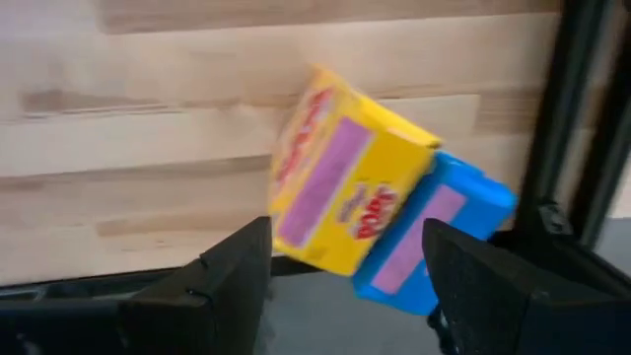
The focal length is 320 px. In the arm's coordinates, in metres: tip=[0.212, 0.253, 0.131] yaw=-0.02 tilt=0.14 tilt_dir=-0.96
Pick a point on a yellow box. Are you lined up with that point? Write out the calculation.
Yellow box: pixel (344, 187)
Going straight down, the gripper lands at: (342, 195)
Offset right in the image ≈ 0.001 m
Offset up in the image ≈ 0.004 m
Image right, in the arm's axes = (cos(yaw), sin(yaw)) = (cos(-0.02), sin(-0.02)) = (1.000, -0.020)
Image up, in the arm's axes = (-sin(yaw), cos(yaw)) = (0.020, 1.000)
Move = offset right · image right + offset up · image up = 0.001 · (1.000, -0.020) + 0.004 · (0.020, 1.000) = (0.001, 0.004) m
Goal = tip + move = (0.212, 0.253) + (0.001, 0.004) = (0.213, 0.257) m
Distance to move = √(0.001² + 0.004²) = 0.004 m
Lined up (within 0.02 m)? 0.004 < 0.02, so yes
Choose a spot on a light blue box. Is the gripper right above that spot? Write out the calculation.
Light blue box: pixel (471, 209)
Going straight down, the gripper lands at: (342, 195)
Offset right in the image ≈ 0.054 m
Offset up in the image ≈ -0.006 m
Image right, in the arm's axes = (cos(yaw), sin(yaw)) = (cos(-0.02), sin(-0.02)) = (1.000, -0.020)
Image up, in the arm's axes = (-sin(yaw), cos(yaw)) = (0.020, 1.000)
Move = offset right · image right + offset up · image up = 0.054 · (1.000, -0.020) + (-0.006) · (0.020, 1.000) = (0.054, -0.007) m
Goal = tip + move = (0.212, 0.253) + (0.054, -0.007) = (0.266, 0.246) m
Distance to move = √(0.054² + (-0.007)²) = 0.054 m
Lined up (within 0.02 m)? 0.054 ≥ 0.02, so no
